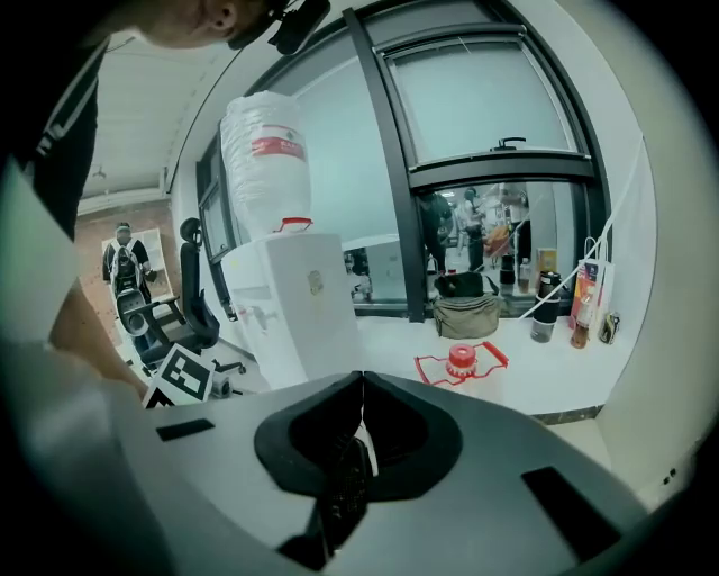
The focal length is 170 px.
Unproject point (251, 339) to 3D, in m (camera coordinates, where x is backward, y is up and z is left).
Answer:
(-0.490, -0.169, 0.369)

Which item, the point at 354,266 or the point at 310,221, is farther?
the point at 354,266

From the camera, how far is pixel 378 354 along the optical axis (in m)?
0.65

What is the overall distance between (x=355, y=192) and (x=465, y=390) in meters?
0.95

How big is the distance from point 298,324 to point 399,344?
0.45 metres

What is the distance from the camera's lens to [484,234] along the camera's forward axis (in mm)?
759

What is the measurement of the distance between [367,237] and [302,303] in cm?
61.4

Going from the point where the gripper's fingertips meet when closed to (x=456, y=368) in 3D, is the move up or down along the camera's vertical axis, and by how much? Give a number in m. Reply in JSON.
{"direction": "down", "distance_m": 0.134}

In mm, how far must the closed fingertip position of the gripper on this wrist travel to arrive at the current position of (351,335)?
503

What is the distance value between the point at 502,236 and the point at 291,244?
0.99 m

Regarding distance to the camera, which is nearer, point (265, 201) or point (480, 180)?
point (265, 201)

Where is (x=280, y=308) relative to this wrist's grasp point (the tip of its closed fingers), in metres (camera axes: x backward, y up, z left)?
(-0.249, 0.007, 0.177)

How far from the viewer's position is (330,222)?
962 mm

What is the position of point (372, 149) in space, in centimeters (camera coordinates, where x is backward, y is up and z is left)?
(-72.0, 70.8, -5.1)

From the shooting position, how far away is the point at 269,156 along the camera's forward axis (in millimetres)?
349

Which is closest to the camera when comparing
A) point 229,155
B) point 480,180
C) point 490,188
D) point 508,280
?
point 229,155

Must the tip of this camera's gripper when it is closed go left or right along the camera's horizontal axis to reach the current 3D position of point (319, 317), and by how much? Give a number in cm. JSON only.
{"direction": "left", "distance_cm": 11.2}

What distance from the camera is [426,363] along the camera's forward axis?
39.6cm

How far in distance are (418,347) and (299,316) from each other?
477 mm

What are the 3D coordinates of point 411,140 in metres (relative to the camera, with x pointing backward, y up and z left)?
(-0.607, 0.671, -0.223)

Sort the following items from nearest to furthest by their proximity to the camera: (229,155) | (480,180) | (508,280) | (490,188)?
(229,155), (480,180), (490,188), (508,280)

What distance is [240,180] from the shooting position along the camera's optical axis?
35.4 cm

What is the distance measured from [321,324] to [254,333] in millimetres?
221

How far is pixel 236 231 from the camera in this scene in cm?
144.0

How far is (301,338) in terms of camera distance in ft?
1.31

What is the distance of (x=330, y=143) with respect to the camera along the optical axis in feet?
2.61
